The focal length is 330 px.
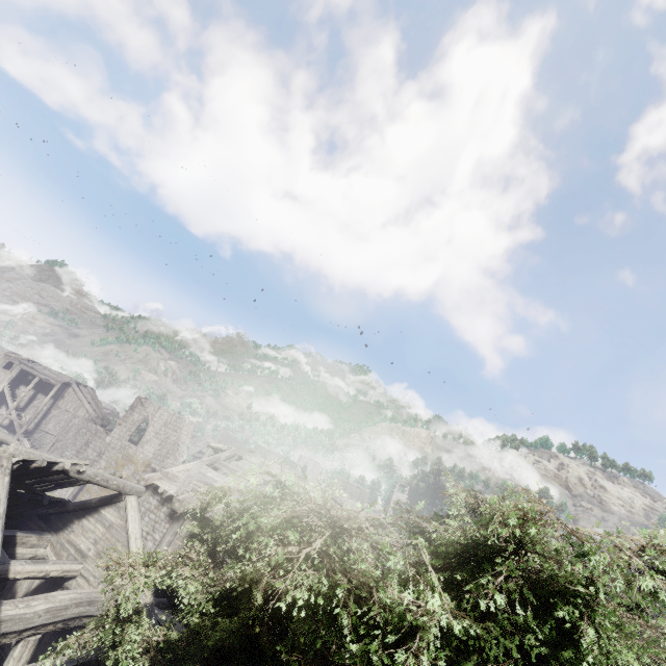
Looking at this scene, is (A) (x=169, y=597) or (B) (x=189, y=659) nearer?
(B) (x=189, y=659)

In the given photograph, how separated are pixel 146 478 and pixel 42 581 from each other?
15.7ft

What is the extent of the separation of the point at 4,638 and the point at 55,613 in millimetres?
1038

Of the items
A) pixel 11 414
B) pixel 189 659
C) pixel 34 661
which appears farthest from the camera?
pixel 11 414

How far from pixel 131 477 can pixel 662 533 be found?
3638cm

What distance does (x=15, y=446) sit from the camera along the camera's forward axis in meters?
10.0

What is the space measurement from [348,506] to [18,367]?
160ft

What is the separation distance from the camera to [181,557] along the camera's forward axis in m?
8.20

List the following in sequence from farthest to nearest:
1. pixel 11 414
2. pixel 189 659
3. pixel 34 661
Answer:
pixel 11 414, pixel 34 661, pixel 189 659

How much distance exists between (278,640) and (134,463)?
31.3m

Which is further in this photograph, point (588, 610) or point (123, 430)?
point (123, 430)

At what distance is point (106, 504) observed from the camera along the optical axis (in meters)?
13.2

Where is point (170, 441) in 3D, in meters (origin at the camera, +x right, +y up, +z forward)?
(-16.15, -10.79, 33.03)

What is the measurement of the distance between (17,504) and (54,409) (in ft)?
113

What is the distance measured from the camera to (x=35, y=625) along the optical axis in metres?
9.14

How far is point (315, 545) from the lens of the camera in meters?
3.25

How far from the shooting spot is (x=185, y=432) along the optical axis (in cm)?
3809

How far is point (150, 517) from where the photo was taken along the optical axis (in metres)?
16.0

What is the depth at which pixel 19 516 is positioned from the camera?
1387 cm

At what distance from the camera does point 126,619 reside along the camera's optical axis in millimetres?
7051

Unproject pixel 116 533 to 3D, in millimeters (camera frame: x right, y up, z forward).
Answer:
(-8109, -7487, 12445)

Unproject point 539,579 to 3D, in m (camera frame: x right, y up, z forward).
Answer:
(2.37, -2.82, 3.82)

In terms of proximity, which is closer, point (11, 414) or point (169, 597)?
point (169, 597)
